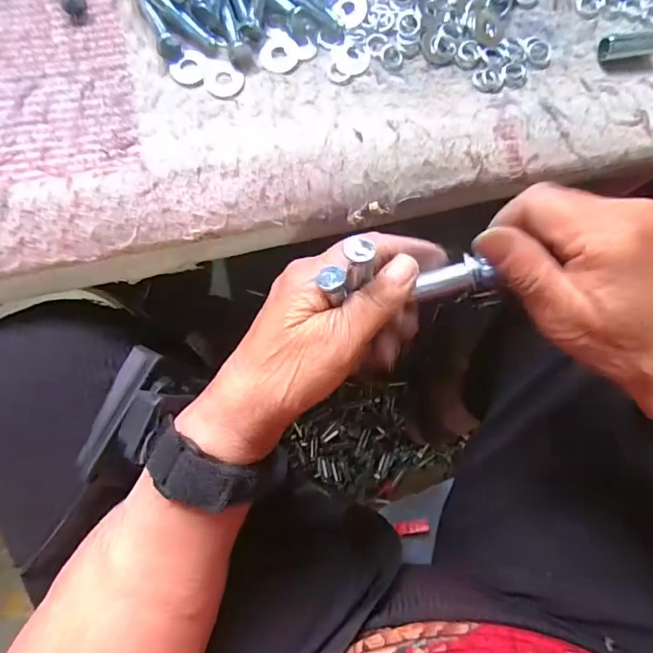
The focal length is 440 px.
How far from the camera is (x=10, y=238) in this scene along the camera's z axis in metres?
0.221

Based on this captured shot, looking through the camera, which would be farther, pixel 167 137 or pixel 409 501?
pixel 409 501

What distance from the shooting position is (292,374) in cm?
19.3

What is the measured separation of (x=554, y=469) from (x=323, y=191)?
10.81 inches

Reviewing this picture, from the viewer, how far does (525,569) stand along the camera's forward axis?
333mm

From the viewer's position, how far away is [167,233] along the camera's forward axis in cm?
23.4

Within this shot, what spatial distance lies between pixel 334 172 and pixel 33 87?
6.52 inches

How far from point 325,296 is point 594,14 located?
0.257 meters

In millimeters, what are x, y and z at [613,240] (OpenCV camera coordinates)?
(115, -34, 176)

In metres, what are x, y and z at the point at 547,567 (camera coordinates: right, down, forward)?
(0.164, 0.178, 0.327)

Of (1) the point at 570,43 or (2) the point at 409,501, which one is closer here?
(1) the point at 570,43

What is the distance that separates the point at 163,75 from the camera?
246 mm

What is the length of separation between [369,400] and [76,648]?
496 mm

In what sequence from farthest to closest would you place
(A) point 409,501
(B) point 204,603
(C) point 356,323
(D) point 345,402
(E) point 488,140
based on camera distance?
(D) point 345,402, (A) point 409,501, (E) point 488,140, (B) point 204,603, (C) point 356,323

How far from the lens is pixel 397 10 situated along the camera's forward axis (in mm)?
260

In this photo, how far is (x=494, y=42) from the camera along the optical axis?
0.264 metres

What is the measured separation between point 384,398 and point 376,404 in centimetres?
1.5

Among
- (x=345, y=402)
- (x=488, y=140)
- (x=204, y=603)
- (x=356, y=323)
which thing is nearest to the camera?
(x=356, y=323)

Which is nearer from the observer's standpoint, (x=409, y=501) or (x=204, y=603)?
(x=204, y=603)

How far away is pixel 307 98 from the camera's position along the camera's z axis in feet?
0.817

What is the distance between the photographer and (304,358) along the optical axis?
192 mm

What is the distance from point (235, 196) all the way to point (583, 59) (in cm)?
22.9

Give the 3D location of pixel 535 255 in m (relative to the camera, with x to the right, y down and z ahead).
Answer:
(0.088, -0.030, 0.185)
